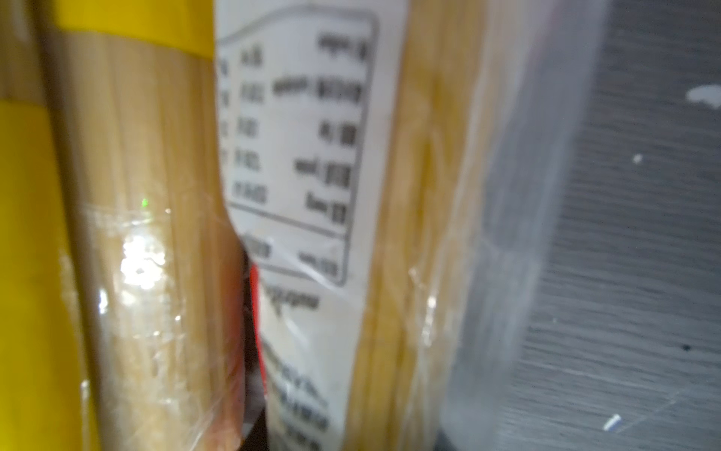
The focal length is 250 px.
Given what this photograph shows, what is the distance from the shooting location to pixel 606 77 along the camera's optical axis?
0.072m

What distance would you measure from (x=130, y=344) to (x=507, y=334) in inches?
4.78

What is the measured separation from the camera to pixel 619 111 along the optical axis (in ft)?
0.243

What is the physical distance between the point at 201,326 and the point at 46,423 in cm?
3.9

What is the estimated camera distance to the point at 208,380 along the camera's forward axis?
0.254 ft

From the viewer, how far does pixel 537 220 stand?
84 mm

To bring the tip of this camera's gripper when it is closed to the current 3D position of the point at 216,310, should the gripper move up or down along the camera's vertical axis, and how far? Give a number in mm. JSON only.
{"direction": "up", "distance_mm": 28}

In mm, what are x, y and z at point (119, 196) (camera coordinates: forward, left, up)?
(56, 50, 6)

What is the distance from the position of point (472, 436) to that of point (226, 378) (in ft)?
0.345

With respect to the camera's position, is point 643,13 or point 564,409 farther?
point 564,409

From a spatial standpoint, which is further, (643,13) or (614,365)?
(614,365)

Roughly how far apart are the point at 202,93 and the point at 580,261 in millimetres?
123

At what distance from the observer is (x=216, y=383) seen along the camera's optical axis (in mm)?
80

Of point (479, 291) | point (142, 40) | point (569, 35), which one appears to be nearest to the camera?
point (142, 40)

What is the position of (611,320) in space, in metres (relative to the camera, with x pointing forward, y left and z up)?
(0.091, -0.096, -0.031)

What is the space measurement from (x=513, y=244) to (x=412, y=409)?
0.060 m

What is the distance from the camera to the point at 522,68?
0.239ft

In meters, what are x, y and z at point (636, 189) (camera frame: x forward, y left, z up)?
(0.079, -0.092, 0.011)

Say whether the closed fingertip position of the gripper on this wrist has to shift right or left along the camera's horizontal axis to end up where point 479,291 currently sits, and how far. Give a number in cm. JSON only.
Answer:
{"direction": "right", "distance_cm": 5.0}

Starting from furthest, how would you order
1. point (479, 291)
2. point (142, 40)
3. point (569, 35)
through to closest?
point (479, 291), point (569, 35), point (142, 40)

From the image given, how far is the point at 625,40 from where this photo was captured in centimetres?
7.0

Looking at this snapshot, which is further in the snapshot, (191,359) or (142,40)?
(191,359)

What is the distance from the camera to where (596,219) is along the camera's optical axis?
3.24 inches

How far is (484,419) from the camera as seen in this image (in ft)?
0.349

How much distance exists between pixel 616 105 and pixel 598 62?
0.013 m

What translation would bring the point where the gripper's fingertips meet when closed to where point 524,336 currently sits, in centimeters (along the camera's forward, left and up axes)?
(0.1, -6.9, 1.2)

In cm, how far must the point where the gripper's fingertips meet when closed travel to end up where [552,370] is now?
8.2
